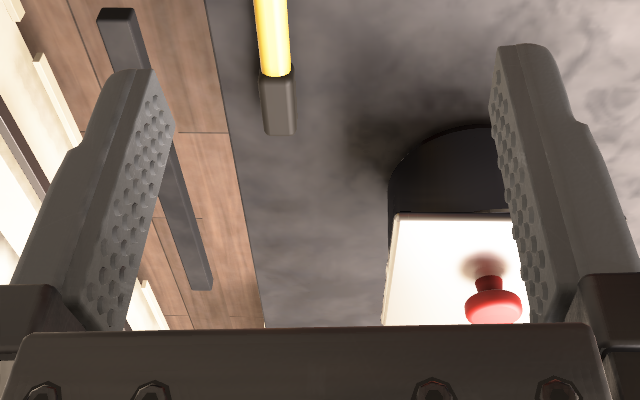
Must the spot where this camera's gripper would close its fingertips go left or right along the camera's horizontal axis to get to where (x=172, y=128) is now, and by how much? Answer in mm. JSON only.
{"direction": "left", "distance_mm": 34}

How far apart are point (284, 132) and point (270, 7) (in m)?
0.091

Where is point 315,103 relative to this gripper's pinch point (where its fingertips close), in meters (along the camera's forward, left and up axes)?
(0.277, 0.004, 0.041)

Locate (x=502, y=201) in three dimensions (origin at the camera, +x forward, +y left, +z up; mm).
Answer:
(361, -109, -1)

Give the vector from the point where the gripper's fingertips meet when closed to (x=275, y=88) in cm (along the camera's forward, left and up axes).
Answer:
(24.0, 2.8, 4.4)

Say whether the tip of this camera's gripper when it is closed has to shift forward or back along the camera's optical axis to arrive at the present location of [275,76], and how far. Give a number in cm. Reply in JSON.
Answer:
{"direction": "forward", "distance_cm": 23.8}

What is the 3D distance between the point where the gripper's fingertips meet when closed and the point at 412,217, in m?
0.234

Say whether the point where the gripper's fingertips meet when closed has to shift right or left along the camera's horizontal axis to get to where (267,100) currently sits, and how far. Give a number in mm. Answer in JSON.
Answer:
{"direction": "left", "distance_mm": 34}

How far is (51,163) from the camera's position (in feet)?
4.474

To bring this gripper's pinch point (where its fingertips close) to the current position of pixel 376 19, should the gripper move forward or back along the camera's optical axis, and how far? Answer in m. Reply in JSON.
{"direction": "forward", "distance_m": 0.225}

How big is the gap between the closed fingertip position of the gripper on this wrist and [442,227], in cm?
24.3

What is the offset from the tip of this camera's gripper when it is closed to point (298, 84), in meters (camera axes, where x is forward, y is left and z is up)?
(0.265, 0.015, 0.051)

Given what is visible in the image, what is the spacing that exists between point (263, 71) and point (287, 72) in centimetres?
1.5

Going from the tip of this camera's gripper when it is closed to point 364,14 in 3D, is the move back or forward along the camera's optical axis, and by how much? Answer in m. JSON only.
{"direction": "forward", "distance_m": 0.223}

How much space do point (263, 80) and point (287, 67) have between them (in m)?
0.016

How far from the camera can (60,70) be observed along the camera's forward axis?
53.17 inches

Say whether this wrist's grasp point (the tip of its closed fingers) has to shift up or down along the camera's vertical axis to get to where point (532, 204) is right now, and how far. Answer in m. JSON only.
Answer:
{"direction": "down", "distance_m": 0.025}

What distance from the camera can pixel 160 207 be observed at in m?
1.730

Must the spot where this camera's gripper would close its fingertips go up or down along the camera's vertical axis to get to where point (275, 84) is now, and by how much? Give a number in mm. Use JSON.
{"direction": "up", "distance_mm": 46}

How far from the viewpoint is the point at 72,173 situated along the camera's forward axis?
10.6 cm
